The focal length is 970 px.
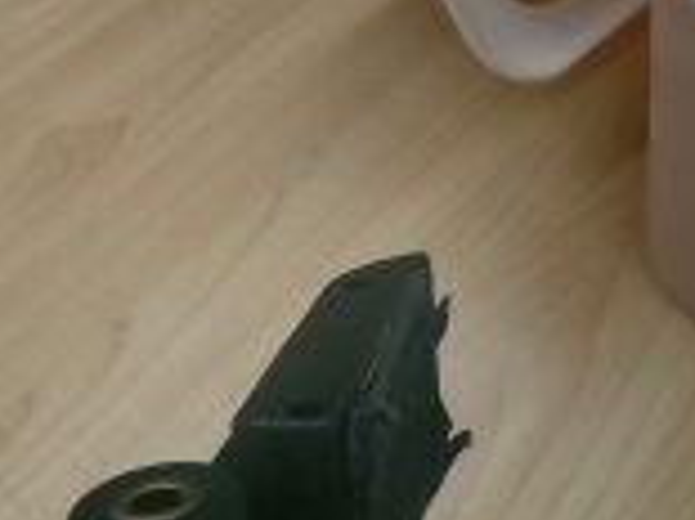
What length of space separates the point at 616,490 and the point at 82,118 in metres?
0.22

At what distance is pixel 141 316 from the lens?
0.32 meters

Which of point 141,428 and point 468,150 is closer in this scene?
point 141,428

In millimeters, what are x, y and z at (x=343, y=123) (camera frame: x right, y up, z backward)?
(1, 45, -338)

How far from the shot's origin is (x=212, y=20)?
0.38 meters

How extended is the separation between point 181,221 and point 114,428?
7.0 cm

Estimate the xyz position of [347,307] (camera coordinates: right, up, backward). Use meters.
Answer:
(0.000, -0.005, -0.100)

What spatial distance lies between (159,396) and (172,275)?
0.134 ft

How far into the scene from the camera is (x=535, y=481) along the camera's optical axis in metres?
0.26

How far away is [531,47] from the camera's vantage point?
30.1 centimetres

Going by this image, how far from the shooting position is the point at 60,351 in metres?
0.32

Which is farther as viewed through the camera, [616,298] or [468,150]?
[468,150]

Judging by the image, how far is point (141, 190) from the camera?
13.50 inches

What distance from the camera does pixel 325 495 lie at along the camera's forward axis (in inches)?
3.14

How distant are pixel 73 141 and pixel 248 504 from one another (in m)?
0.29

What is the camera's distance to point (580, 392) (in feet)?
0.89

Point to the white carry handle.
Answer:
(499, 6)

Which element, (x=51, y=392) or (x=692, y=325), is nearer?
(x=692, y=325)
